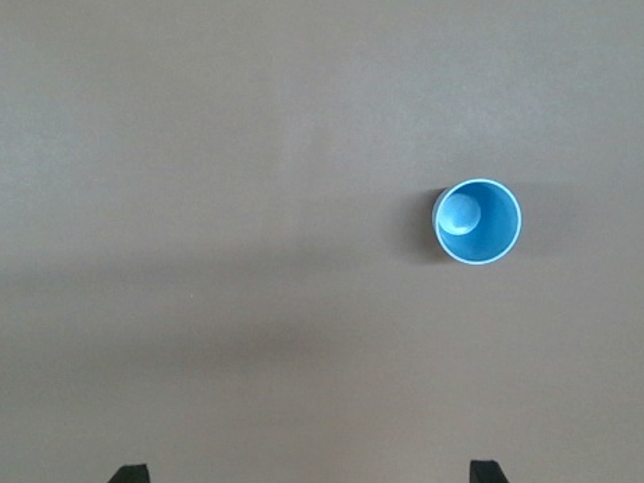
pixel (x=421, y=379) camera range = 618 millimeters
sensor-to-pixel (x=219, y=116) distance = 595 millimeters
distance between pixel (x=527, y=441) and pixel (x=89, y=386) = 529 millimeters
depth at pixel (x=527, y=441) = 618 millimeters
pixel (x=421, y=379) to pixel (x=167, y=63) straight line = 449 millimeters
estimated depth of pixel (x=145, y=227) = 618 millimeters
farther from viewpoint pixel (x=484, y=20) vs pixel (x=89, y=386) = pixel (x=89, y=386)
